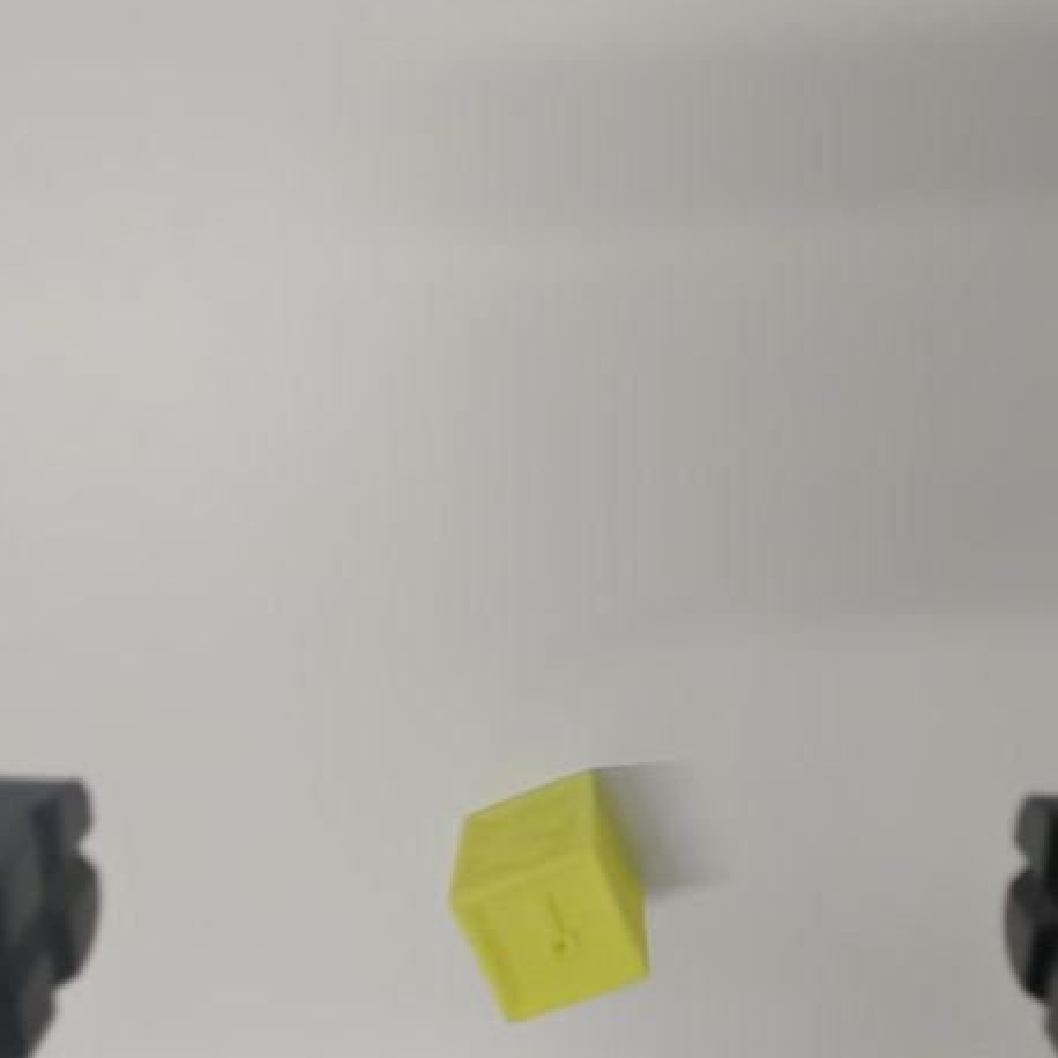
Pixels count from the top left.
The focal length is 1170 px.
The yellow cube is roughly seven centimetres across.
